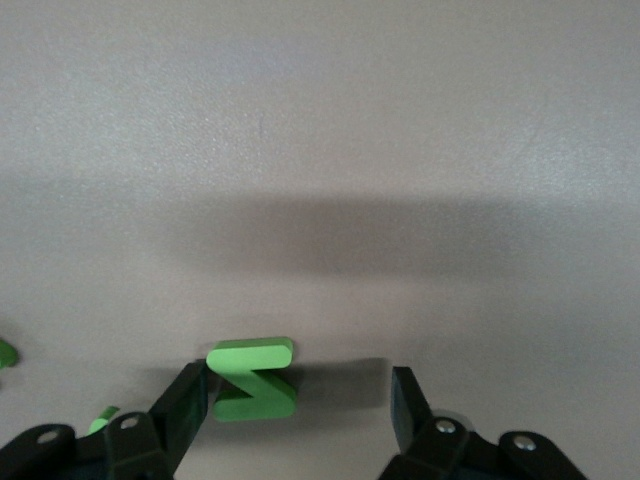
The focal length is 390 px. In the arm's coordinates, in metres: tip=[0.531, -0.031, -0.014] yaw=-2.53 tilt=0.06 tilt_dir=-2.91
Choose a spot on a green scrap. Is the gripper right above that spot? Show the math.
Green scrap: pixel (5, 352)
Going straight down, the gripper lands at: (298, 390)
Offset right in the picture ≈ -0.109 m
Offset up in the picture ≈ 0.026 m
Picture right, in the arm's axes = (cos(yaw), sin(yaw)) = (cos(-2.53), sin(-2.53)) = (-0.819, -0.574)
Picture up, in the arm's axes = (-sin(yaw), cos(yaw)) = (0.574, -0.819)
Move = offset right · picture right + offset up · picture up = -0.109 · (-0.819, -0.574) + 0.026 · (0.574, -0.819) = (0.104, 0.041) m
New position = tip + move = (0.531, -0.031) + (0.104, 0.041) = (0.635, 0.010) m
Length of the move = √(0.104² + 0.041²) = 0.112 m
Lined up (within 0.02 m)? 0.112 ≥ 0.02, so no
